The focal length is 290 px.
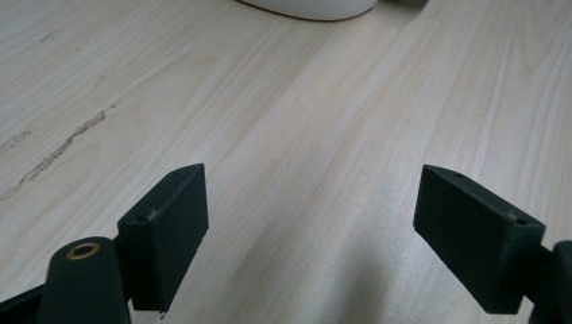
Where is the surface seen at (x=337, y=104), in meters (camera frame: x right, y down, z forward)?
(0.030, -0.032, 0.163)

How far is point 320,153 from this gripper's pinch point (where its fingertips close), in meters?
0.037

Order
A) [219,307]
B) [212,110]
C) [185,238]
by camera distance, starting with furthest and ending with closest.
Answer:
[212,110] > [219,307] > [185,238]

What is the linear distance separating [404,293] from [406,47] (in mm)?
148

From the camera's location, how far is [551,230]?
0.128m

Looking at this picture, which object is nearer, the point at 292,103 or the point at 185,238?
the point at 185,238

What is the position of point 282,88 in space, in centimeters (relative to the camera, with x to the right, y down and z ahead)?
(-0.1, -4.2, 16.9)

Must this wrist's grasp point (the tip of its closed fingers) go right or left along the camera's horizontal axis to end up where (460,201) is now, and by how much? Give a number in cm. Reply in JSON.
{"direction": "right", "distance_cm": 3.6}

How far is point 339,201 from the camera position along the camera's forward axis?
134 mm

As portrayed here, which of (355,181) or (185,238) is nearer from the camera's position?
(185,238)

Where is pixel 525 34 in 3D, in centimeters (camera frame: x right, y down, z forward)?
(16.1, -8.5, 19.4)

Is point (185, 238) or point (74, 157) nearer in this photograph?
point (185, 238)

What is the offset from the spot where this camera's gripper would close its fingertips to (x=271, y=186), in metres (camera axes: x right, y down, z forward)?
(-0.017, 0.005, 0.026)

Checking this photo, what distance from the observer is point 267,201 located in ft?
0.440

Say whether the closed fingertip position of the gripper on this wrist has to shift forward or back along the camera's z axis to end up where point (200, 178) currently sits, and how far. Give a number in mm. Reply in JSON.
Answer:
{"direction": "back", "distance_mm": 25}

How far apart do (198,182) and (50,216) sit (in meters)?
0.093

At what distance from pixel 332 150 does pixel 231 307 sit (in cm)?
8.4

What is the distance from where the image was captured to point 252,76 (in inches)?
6.83

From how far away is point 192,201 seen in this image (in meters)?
0.081

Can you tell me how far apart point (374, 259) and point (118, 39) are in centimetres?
20.0

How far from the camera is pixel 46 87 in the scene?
6.60 inches

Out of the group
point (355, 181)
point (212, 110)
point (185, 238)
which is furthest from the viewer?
point (212, 110)

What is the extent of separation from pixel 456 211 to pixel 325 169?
0.230ft

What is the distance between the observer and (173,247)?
70 millimetres

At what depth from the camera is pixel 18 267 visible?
11.9 cm

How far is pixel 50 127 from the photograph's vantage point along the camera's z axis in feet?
0.504

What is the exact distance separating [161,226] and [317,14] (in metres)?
0.176
